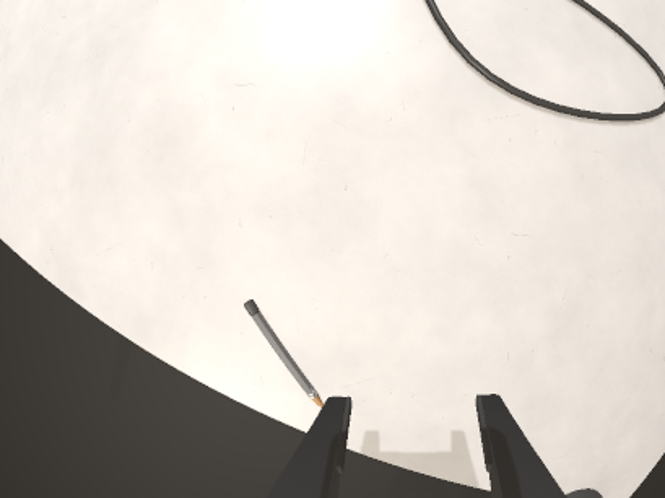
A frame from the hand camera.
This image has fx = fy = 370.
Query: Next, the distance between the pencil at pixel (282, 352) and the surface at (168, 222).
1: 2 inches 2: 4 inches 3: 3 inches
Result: 2
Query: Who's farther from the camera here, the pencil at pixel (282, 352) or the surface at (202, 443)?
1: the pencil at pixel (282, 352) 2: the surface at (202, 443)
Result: 2
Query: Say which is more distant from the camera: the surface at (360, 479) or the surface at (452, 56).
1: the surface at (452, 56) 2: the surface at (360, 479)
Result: 2
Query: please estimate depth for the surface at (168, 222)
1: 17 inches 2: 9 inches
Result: 2
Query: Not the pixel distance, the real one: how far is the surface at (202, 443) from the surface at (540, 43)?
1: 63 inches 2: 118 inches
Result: 1
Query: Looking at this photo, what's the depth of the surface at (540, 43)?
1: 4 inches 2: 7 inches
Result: 2
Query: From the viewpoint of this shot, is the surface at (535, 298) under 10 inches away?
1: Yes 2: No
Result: 1
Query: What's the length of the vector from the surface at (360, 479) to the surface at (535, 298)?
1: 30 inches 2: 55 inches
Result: 2
